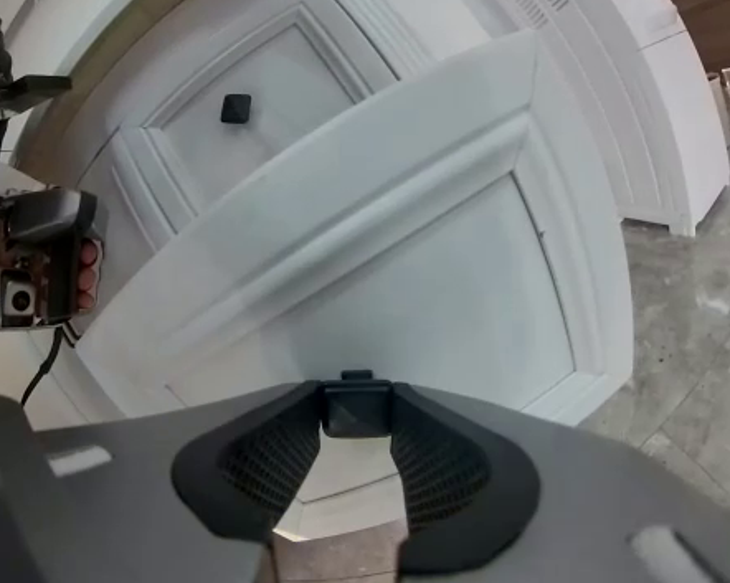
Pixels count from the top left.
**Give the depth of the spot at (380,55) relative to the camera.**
18.0 cm

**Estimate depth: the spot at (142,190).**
20.8 cm

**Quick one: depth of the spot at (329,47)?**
17.7 cm

